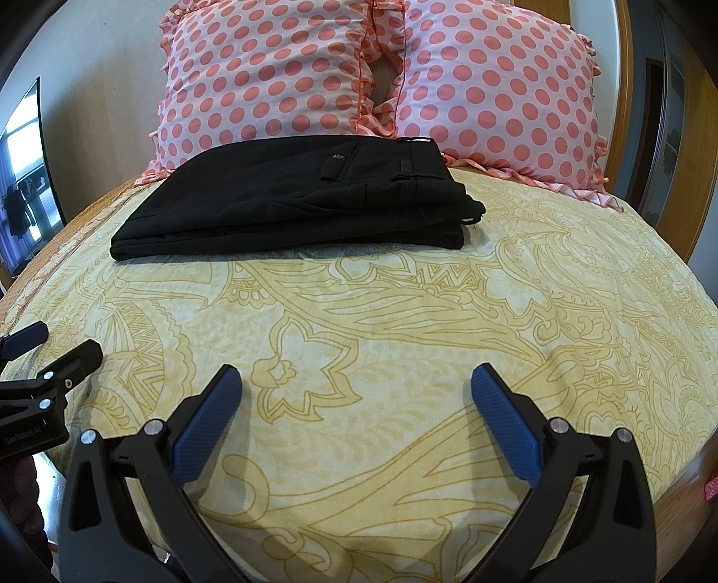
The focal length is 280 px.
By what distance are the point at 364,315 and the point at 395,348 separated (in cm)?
2.5

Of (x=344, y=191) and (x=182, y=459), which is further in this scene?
(x=344, y=191)

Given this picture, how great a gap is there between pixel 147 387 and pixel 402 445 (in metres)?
0.119

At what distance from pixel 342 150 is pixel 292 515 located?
31.6 cm

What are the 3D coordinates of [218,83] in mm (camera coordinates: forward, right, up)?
(318, -236, 354)

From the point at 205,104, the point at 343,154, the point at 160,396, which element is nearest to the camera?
the point at 160,396

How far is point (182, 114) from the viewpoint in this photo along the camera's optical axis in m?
0.337

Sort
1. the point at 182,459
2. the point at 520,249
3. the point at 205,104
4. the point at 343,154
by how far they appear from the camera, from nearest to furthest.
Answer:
the point at 182,459
the point at 520,249
the point at 343,154
the point at 205,104

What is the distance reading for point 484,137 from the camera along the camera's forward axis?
0.325 meters

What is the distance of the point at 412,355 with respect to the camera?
0.395 feet

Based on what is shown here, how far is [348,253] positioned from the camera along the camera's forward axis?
18.2cm

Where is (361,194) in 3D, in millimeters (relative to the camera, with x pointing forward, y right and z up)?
(161, 2, 60)

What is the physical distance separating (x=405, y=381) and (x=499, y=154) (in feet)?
1.255

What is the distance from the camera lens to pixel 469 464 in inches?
3.21

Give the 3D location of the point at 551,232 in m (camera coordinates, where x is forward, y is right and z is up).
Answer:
(0.213, 0.186, 0.058)

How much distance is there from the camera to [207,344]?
12.2 cm

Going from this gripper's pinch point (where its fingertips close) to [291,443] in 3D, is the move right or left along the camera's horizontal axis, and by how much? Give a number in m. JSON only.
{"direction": "left", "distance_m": 0.026}

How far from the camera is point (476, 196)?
0.874ft

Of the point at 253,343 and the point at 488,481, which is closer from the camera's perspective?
the point at 488,481

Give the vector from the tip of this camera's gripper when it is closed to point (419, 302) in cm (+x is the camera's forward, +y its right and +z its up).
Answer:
(1.7, 3.2, 3.2)

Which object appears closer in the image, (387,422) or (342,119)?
(387,422)

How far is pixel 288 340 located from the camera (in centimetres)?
12.7

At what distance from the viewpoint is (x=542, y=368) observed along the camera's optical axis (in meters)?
0.108

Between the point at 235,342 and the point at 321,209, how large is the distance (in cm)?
9.2

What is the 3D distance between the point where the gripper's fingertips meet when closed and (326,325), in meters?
0.027

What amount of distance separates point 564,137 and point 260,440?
504mm

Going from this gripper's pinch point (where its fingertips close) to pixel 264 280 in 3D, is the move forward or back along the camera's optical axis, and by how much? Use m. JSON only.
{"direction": "forward", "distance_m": 0.032}
